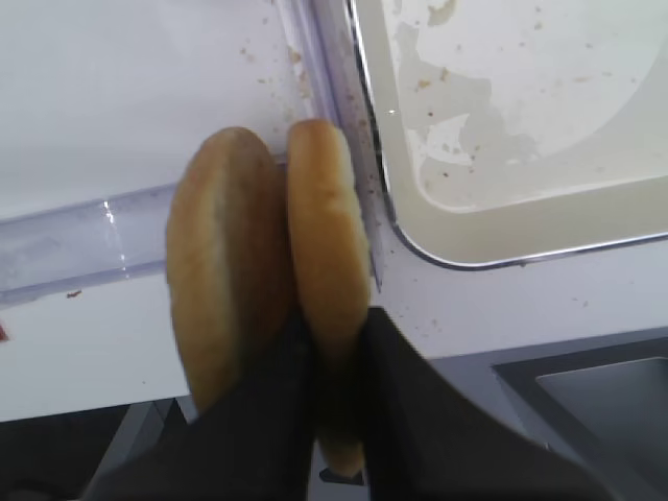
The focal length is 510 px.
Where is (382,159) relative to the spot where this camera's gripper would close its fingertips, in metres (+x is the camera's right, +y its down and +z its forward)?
(0.015, -0.050, 0.050)

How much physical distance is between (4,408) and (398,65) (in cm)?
24.3

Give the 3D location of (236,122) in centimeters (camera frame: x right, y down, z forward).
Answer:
(-3.5, -3.7, 18.1)

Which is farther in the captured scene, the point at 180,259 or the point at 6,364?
the point at 6,364

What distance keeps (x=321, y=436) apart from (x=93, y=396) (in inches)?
6.92

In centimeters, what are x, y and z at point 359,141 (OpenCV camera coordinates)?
(0.9, -3.0, 18.2)

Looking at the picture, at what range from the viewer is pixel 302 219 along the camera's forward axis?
103 mm

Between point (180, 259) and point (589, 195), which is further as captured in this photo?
point (589, 195)

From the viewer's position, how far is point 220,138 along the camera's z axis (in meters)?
0.133

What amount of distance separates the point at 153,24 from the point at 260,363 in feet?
0.417

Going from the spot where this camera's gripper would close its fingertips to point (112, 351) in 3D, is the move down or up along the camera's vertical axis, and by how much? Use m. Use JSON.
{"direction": "down", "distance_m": 0.028}

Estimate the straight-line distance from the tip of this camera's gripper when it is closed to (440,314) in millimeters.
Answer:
105

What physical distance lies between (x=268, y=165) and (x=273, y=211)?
0.053ft

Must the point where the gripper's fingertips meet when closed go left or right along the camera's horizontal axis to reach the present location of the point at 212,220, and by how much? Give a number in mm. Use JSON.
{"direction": "left", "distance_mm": 28}

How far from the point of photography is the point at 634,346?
1.419ft

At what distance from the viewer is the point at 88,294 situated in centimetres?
21.7

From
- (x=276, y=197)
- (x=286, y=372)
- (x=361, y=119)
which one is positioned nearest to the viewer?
(x=286, y=372)

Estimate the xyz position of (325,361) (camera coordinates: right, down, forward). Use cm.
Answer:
(-0.2, 2.8, 10.5)

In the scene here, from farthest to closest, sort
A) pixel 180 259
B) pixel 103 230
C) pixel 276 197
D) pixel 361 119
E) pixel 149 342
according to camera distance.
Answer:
pixel 149 342
pixel 103 230
pixel 361 119
pixel 276 197
pixel 180 259

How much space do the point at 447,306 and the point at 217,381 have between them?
129 millimetres

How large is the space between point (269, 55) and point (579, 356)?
1.281 feet

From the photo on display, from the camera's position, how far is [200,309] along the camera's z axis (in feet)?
0.345

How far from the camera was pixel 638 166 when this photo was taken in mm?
181

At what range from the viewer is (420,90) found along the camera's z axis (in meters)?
0.172

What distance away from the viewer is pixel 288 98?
177mm

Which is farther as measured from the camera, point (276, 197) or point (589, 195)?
point (589, 195)

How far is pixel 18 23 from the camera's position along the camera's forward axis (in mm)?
169
